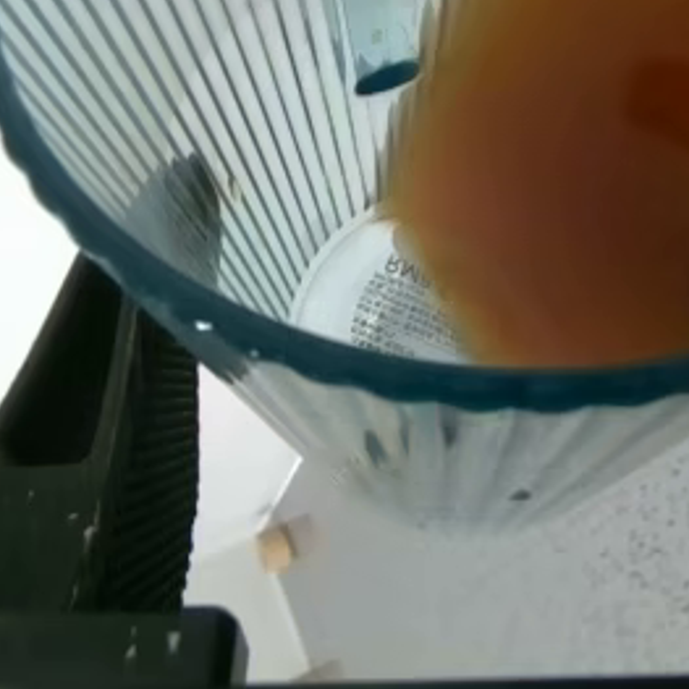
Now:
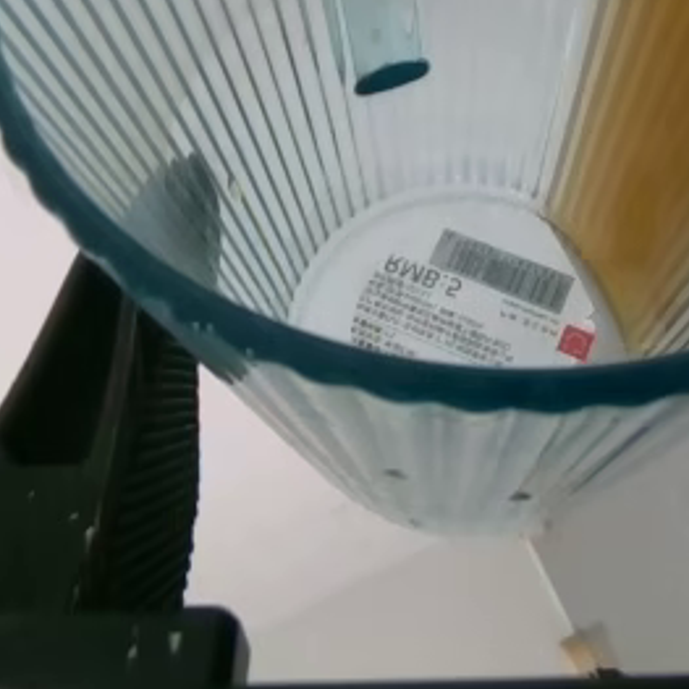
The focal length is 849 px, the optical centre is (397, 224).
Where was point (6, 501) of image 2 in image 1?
on the gripper
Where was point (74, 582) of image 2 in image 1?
on the gripper
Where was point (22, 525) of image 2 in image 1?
on the gripper
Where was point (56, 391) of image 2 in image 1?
on the gripper
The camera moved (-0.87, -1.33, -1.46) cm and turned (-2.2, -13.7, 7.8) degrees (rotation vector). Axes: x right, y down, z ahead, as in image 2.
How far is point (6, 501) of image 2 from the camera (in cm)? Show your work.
Match in image 1: it moves with the camera, so can't triangulate
Depth by eye ≈ 7.4 cm
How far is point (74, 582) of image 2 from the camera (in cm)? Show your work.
Match in image 1: it moves with the camera, so can't triangulate
Depth by eye ≈ 6.8 cm
